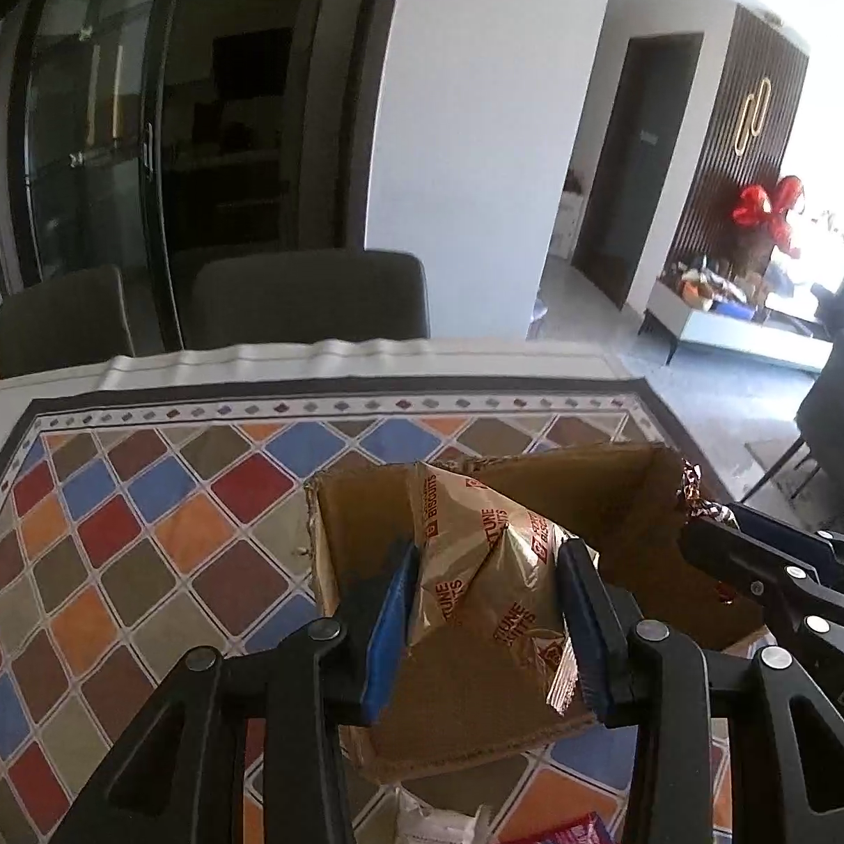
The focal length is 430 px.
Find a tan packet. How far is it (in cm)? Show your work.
Location: (489, 553)
Edges: (418, 588), (555, 588)
Apparent span = 555 - 418 = 137 px
Real span ~ 3.5 cm
Distance from the camera = focal length * real span / apparent span = 430 * 3.5 / 137 = 11.0 cm
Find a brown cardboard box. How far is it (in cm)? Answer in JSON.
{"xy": [462, 708], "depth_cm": 25.3}
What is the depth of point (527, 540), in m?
0.111
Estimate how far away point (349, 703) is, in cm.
6.2
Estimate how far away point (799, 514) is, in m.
1.523
